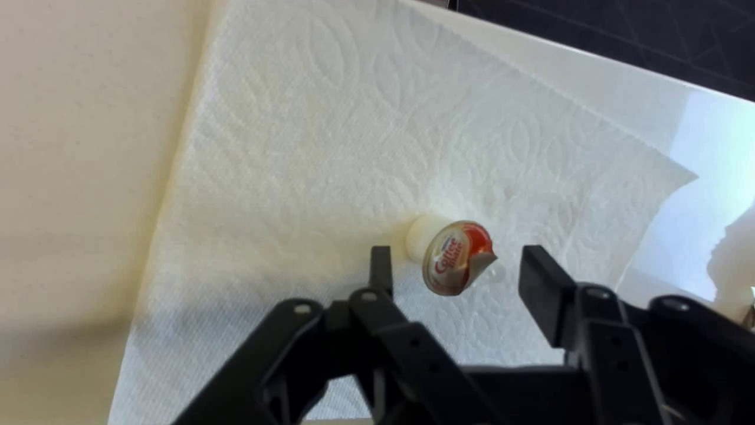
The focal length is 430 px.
**Question:** What distance separates the milk from the camera, in millimetres? Digits only.
**Answer:** 171

**Question:** 50 mm wide hole, the milk pass or not
Write 1 for yes and 0 for no.
**Answer:** 1

